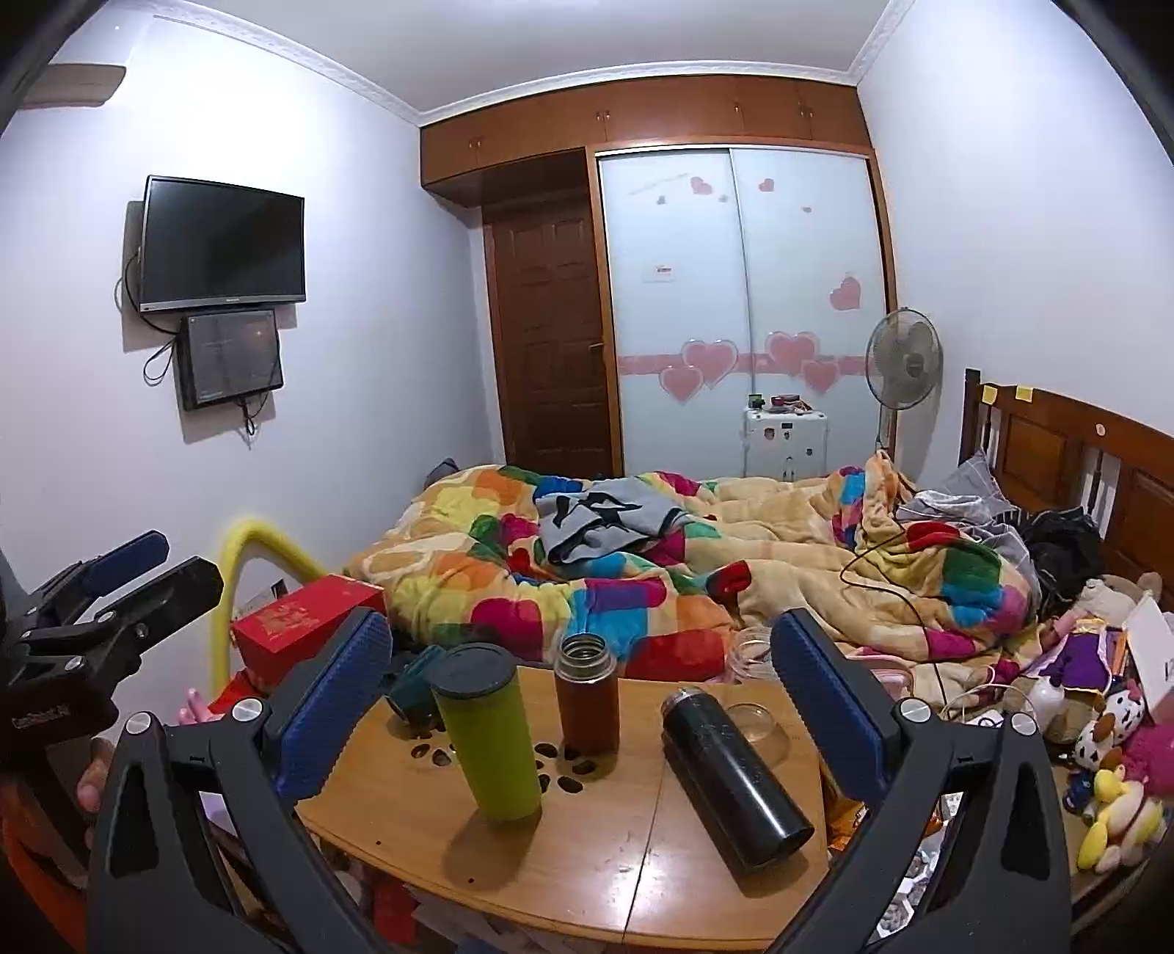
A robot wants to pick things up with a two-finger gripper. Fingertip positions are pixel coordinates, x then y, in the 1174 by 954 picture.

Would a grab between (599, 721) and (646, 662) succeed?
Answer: No

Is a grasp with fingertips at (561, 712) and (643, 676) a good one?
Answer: No

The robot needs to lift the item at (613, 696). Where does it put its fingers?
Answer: [[543, 677], [627, 671]]

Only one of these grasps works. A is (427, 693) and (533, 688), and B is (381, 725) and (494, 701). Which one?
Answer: A

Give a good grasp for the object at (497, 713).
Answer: [[422, 709], [533, 685]]

